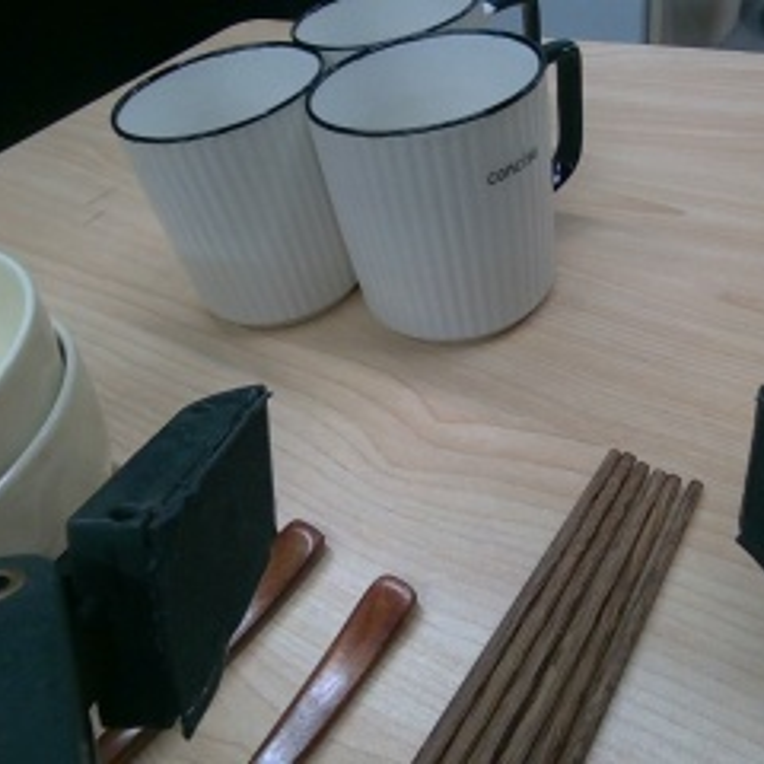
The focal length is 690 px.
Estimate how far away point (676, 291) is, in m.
0.29
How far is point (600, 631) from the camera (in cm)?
19.0
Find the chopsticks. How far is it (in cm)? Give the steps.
Position in the image: (574, 622)
Endpoints: (516, 597), (626, 667)
Span in the image = sqrt((626 - 516)^2 + (667 - 597)^2) = 130 px
Physical span ≈ 3.5 cm
Distance from the camera = focal length * physical span / span in the image = 690 * 3.5 / 130 = 18.6 cm
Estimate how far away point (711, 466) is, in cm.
22.5
